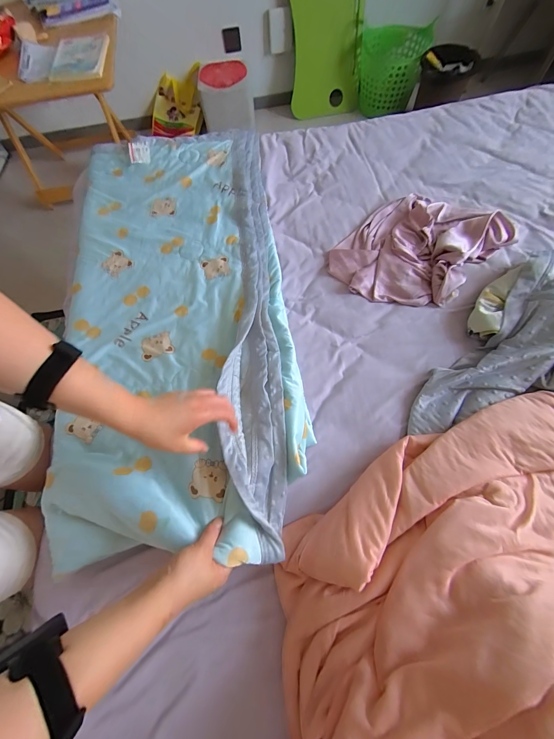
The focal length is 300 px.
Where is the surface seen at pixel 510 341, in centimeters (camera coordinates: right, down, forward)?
(44.9, -5.4, 56.8)

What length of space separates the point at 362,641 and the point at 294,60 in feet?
7.855

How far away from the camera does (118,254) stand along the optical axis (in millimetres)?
649

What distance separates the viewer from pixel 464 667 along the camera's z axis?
0.304m

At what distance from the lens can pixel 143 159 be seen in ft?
2.455

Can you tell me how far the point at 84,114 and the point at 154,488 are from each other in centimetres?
174.0

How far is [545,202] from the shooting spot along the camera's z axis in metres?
0.765

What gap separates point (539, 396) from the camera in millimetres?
517

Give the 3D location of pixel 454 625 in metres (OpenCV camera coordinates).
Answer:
(0.207, 0.298, 0.344)

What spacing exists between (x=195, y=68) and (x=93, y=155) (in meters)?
1.092

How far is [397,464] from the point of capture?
469 mm

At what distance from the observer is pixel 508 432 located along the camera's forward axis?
1.553ft

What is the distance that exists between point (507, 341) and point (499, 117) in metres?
0.808

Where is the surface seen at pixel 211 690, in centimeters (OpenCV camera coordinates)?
(-9.3, 45.6, 41.9)

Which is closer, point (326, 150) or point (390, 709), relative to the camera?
point (390, 709)

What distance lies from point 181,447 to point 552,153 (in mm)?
1224

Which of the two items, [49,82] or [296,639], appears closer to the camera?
[296,639]

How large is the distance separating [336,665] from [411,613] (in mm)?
113

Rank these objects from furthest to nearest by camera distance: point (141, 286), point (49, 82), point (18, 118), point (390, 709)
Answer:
point (18, 118)
point (49, 82)
point (141, 286)
point (390, 709)

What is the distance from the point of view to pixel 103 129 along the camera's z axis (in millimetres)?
1534

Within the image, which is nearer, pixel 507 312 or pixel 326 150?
pixel 507 312

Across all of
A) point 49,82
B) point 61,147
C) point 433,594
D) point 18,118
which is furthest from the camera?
point 61,147

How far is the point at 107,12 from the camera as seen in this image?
112.2 cm
